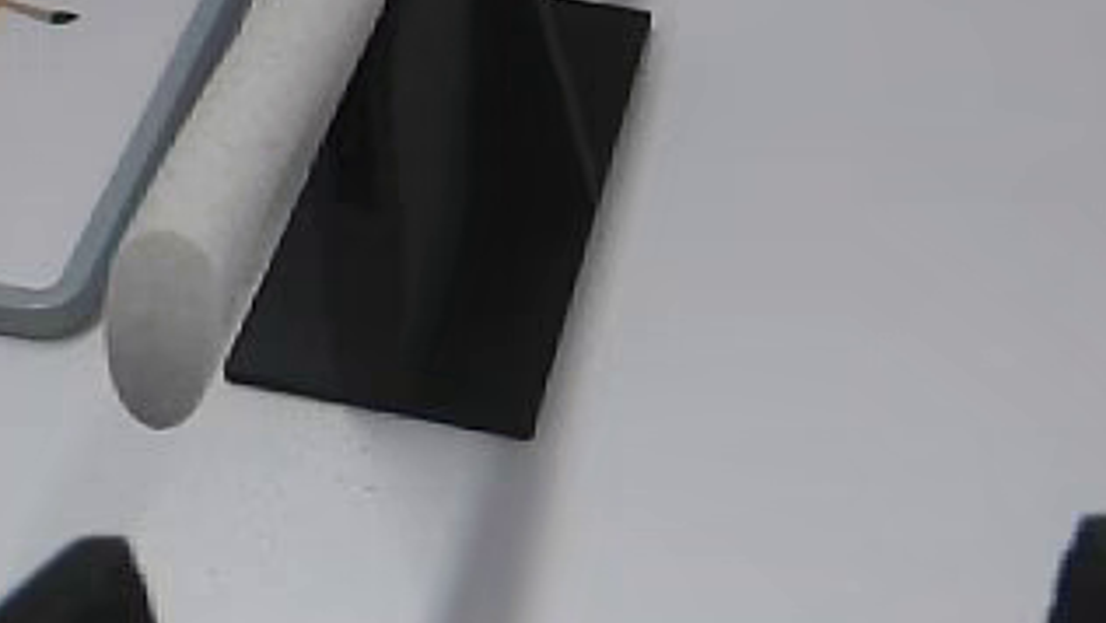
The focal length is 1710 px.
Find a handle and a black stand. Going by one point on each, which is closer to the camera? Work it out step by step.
Handle: pixel (257, 145), depth ≈ 26.8 cm
Black stand: pixel (432, 145), depth ≈ 38.1 cm
Compare the depths: 26.8 < 38.1
Closer: handle
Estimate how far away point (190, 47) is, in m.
0.48
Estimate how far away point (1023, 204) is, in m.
0.47
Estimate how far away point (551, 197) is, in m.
0.46
